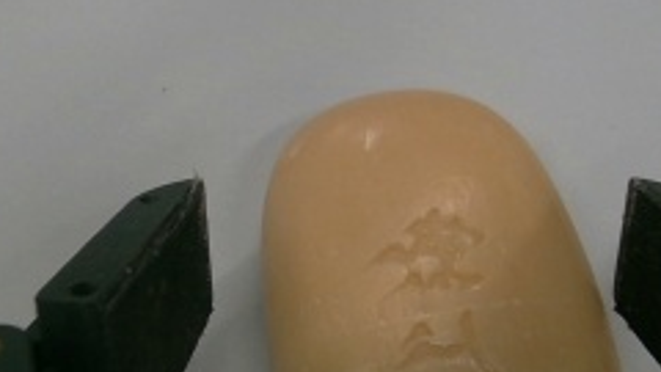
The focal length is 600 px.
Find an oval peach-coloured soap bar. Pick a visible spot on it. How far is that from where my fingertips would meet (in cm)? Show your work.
Where the fingertips would meet: pixel (401, 221), depth: about 11.4 cm
Oval peach-coloured soap bar: pixel (444, 356), depth: about 9.3 cm
Forward = object depth - fingertip depth = 9.3 - 11.4 = -2.1 cm
Right of the fingertips: about 0.5 cm
Down from the fingertips: about 2.0 cm
Distance = sqrt(forward^2 + right^2 + down^2) = sqrt((-2.1)^2 + 0.5^2 + 2.0^2) = 2.9 cm
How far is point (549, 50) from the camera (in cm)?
14.9
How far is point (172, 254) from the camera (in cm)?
8.1
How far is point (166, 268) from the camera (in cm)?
8.0
